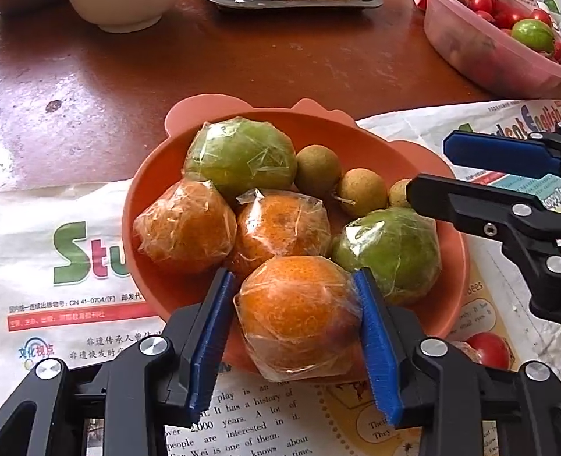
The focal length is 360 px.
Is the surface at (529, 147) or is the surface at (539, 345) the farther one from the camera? The surface at (539, 345).
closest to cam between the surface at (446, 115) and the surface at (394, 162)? The surface at (394, 162).
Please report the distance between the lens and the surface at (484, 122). Around 25.2 centimeters.
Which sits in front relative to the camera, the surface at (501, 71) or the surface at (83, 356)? The surface at (83, 356).
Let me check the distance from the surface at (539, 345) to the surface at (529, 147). Around 11.8 centimeters.
